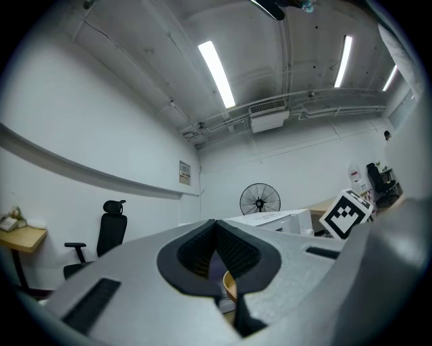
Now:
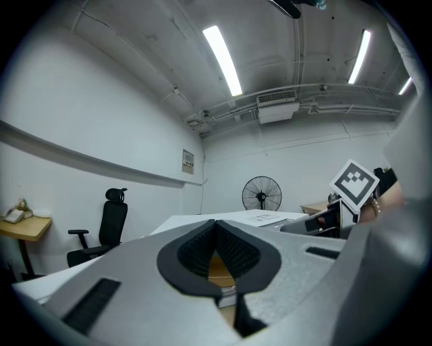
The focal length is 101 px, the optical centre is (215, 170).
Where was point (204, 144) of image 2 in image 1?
[199, 155]
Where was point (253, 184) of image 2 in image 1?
[250, 191]
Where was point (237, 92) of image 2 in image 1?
[230, 104]
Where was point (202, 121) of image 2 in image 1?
[198, 133]
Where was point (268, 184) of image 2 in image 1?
[265, 190]
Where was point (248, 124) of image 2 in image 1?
[241, 134]
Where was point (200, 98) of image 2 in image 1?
[195, 110]
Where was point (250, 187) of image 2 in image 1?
[247, 195]
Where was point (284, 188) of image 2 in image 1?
[281, 193]
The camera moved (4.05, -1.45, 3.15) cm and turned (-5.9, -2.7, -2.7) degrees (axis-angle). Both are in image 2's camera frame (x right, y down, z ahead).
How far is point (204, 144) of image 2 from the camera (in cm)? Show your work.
In image 1: (199, 155)
Lens distortion: small
With the camera's turn undone = (199, 155) rotated by (5.9, 2.7, 2.7) degrees = (205, 144)
Parallax in x = 205 − 204 = 1 px, too small to triangulate
Depth ≈ 324.6 cm
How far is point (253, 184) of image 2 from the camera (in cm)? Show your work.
In image 1: (250, 191)
Lens distortion: small
With the camera's turn undone = (250, 191) rotated by (5.9, 2.7, 2.7) degrees = (254, 182)
Parallax in y = 182 − 184 = -2 px, too small to triangulate
Depth ≈ 200.6 cm
